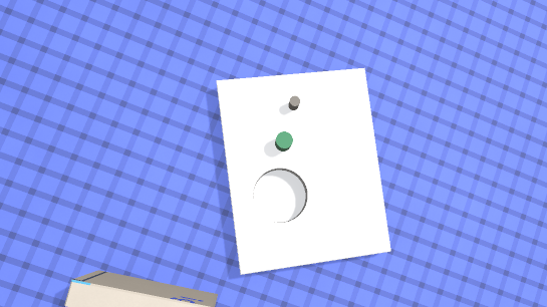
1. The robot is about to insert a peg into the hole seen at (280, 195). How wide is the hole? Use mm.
31 mm
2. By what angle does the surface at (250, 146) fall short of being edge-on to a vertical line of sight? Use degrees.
90 degrees
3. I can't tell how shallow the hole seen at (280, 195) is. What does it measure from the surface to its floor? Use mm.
10 mm
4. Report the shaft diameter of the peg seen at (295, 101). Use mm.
6 mm
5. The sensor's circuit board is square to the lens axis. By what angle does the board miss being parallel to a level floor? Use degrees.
9 degrees
